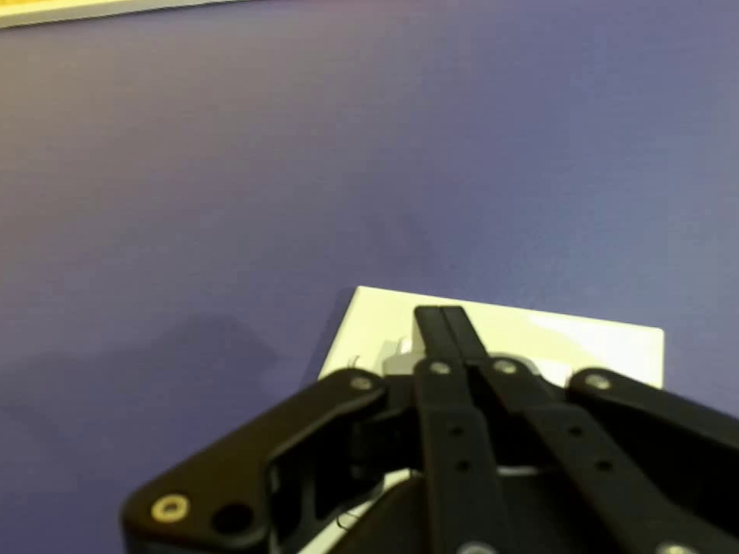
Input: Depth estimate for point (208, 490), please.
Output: Roughly 8.8 centimeters.
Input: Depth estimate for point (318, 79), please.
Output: Roughly 42.2 centimeters.
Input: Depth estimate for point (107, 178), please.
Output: Roughly 39.4 centimeters.
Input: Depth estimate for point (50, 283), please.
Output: Roughly 32.6 centimeters.
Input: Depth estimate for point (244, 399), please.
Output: Roughly 24.2 centimeters.
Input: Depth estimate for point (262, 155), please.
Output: Roughly 36.8 centimeters.
